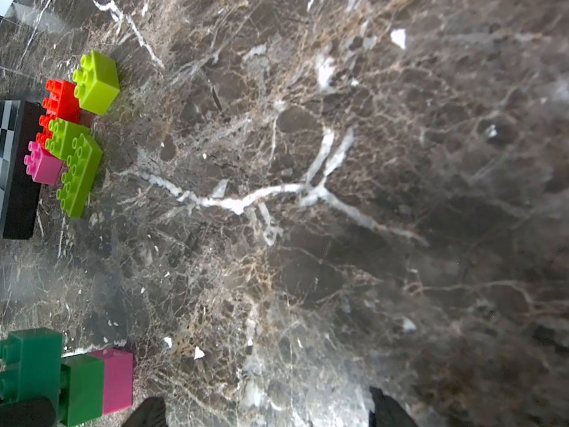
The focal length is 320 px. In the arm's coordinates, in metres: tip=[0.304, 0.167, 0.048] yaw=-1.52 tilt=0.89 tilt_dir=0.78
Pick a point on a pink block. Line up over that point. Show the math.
Pink block: pixel (118, 359)
Where the gripper would land: (328, 379)
Error right in the picture ≈ -0.146 m
Error up in the picture ≈ -0.013 m (measured in the arm's xy plane; from this camera angle, the point appears above the landing spot)
Picture right, in the arm's axes = (cos(yaw), sin(yaw)) = (cos(-1.52), sin(-1.52)) = (0.051, -0.999)
Picture up, in the arm's axes = (-sin(yaw), cos(yaw)) = (0.999, 0.051)
Move = error right · picture right + error up · picture up = -0.146 · (0.051, -0.999) + (-0.013) · (0.999, 0.051) = (-0.020, 0.145) m
New position = tip + move = (0.304, 0.167) + (-0.020, 0.145) = (0.284, 0.312) m
Distance to move = √((-0.020)² + 0.145²) = 0.146 m
Lined up already (within 0.02 m)? 0.146 ≥ 0.02, so no
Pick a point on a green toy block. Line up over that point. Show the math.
Green toy block: pixel (96, 91)
Where the gripper would land: (328, 379)
Error right in the picture ≈ -0.191 m
Error up in the picture ≈ 0.172 m
Picture right, in the arm's axes = (cos(yaw), sin(yaw)) = (cos(-1.52), sin(-1.52)) = (0.051, -0.999)
Picture up, in the arm's axes = (-sin(yaw), cos(yaw)) = (0.999, 0.051)
Move = error right · picture right + error up · picture up = -0.191 · (0.051, -0.999) + 0.172 · (0.999, 0.051) = (0.162, 0.200) m
New position = tip + move = (0.304, 0.167) + (0.162, 0.200) = (0.466, 0.367) m
Distance to move = √(0.162² + 0.200²) = 0.257 m
Lined up already (within 0.02 m)? 0.257 ≥ 0.02, so no
